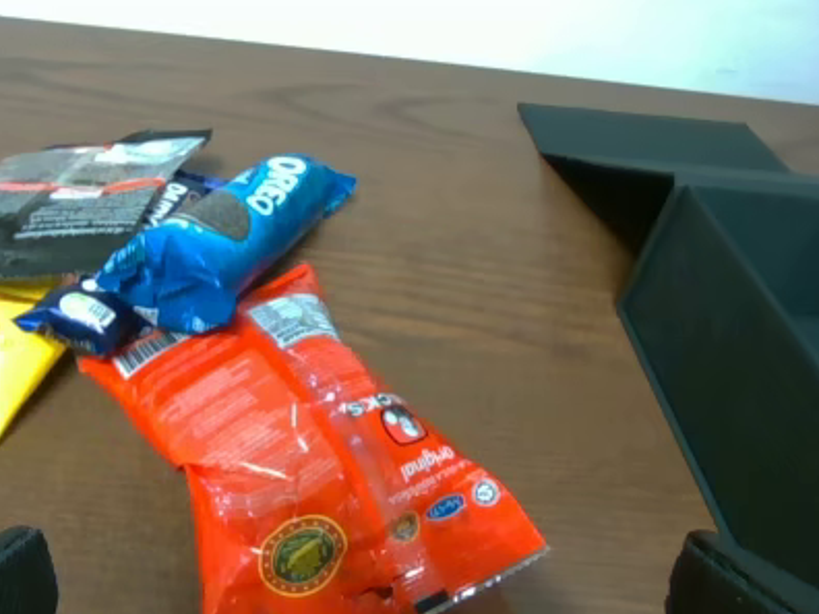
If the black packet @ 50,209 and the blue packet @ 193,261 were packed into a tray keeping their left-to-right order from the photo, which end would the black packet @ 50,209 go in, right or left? left
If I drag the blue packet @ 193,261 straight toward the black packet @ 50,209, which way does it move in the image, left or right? left
